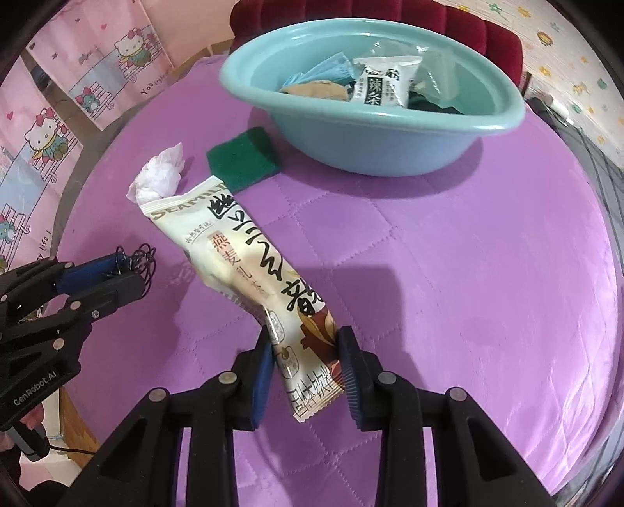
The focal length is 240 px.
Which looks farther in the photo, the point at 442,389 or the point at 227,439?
the point at 442,389

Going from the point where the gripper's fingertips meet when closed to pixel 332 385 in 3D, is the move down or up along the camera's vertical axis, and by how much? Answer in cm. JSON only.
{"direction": "down", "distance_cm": 2.3}

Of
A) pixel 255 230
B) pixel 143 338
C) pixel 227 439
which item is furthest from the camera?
pixel 143 338

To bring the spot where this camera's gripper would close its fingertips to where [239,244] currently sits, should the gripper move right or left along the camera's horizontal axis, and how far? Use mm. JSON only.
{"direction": "left", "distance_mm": 33}

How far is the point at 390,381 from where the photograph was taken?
0.246 feet

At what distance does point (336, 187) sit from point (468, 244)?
115mm

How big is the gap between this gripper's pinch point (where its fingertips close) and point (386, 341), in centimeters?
5.1

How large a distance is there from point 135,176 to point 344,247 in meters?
0.271

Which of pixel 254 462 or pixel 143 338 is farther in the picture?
pixel 143 338

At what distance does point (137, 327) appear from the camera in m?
0.168

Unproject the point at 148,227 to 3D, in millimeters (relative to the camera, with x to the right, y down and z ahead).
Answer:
(-159, -43, 199)

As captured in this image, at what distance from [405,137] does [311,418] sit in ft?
0.595

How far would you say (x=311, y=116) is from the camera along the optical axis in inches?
4.03

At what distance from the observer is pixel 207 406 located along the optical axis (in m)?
0.061

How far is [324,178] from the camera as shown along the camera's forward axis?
0.189 m

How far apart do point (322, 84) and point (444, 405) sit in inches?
8.39

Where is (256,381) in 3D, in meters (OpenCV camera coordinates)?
(-0.018, 0.039, 0.078)

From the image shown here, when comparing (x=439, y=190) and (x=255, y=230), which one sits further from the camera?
(x=439, y=190)

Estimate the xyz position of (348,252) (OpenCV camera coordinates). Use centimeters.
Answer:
(2.9, -1.3, 16.5)

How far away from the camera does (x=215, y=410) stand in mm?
60

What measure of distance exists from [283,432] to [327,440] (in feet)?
0.095

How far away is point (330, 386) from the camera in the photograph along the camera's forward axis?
11.4 centimetres

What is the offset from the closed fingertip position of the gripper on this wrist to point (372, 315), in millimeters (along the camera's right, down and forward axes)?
(41, -8, 19)

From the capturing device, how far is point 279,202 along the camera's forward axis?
18.7cm

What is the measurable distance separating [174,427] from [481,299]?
0.189 metres

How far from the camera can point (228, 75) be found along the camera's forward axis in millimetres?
117

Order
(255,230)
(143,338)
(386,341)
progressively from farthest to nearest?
(143,338) → (386,341) → (255,230)
